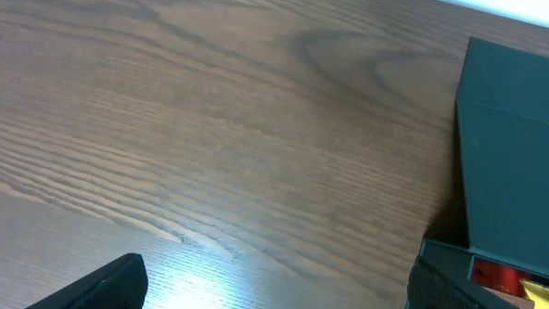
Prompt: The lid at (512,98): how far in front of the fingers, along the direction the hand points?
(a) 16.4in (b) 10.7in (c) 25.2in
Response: (b) 10.7in

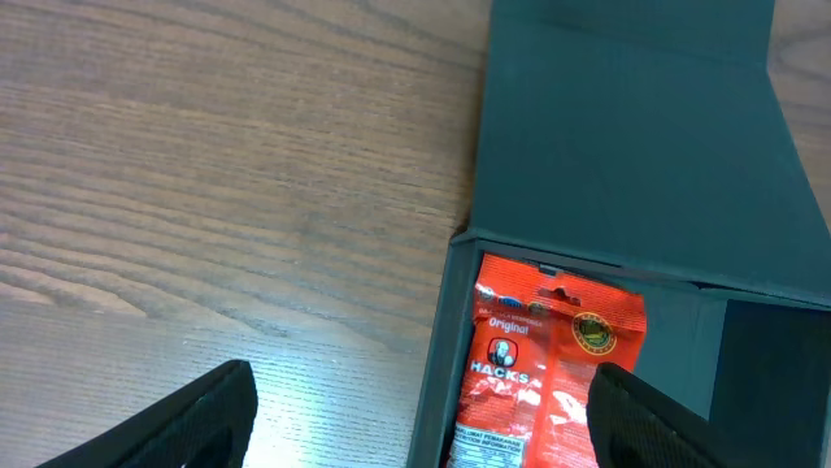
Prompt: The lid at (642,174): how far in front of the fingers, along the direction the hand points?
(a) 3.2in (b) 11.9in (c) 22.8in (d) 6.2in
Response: (d) 6.2in

